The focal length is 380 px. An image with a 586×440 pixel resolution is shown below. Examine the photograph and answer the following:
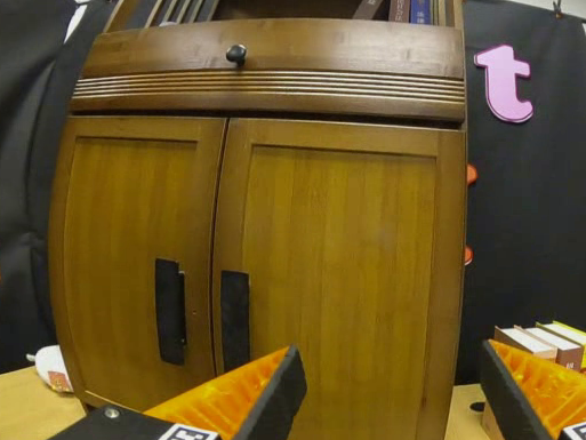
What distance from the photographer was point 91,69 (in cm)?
49.5

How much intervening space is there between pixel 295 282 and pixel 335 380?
5.91 inches

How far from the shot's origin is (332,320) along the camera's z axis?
1.364 feet

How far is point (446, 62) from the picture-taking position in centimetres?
39.2

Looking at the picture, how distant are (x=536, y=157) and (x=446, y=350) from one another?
80.2 centimetres

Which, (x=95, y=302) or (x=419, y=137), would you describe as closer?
(x=419, y=137)

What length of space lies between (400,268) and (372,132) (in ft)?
0.60

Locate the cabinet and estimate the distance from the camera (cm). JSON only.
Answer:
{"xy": [328, 262], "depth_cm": 41.7}

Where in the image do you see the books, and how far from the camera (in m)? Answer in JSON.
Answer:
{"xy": [401, 0], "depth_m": 0.634}

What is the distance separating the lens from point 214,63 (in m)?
0.45

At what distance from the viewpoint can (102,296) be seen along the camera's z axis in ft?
1.57

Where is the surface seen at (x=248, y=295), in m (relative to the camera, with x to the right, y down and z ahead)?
(-0.054, 0.097, 0.408)

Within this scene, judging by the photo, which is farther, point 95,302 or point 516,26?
point 516,26

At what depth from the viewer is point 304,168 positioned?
1.385 feet

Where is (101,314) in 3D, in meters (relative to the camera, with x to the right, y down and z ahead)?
(-0.297, 0.165, 0.479)

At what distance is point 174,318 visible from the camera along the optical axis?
0.41 metres

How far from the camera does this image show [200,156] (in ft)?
1.47

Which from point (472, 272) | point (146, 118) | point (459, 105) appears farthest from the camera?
point (472, 272)

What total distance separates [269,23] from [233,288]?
39.9 cm
